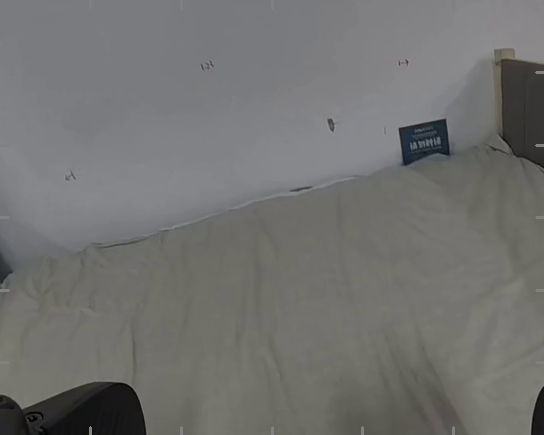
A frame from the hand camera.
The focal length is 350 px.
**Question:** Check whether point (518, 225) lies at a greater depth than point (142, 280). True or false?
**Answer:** false

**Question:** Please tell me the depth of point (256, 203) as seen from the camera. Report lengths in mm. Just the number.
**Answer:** 1158

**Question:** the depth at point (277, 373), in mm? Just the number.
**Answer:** 523

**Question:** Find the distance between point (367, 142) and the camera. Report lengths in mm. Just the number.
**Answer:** 1129

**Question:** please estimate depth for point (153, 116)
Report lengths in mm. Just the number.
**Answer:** 1115

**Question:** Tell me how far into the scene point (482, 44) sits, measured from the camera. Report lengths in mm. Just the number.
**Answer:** 941

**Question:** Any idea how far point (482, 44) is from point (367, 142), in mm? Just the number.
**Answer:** 543

